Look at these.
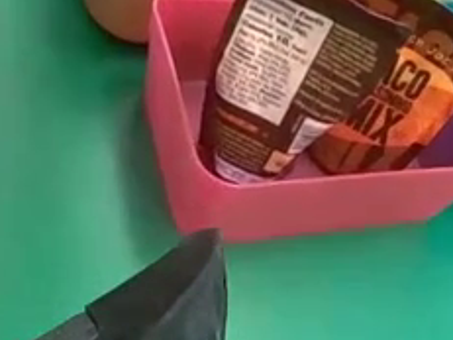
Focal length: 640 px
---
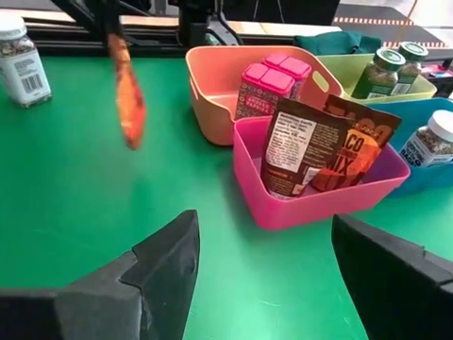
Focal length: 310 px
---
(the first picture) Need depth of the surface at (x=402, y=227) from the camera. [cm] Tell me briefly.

Close to 37.2 centimetres.

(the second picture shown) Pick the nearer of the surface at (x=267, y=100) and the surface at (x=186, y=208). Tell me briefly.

That would be the surface at (x=186, y=208).

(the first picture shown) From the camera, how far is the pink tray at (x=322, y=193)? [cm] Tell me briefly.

30.1 centimetres from the camera.

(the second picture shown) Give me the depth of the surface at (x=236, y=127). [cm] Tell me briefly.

The depth is 35.9 centimetres.

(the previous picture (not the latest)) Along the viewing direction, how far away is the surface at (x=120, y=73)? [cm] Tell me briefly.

The depth is 38.1 centimetres.

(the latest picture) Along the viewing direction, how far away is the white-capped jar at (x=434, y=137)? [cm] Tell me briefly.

Close to 34.8 centimetres.

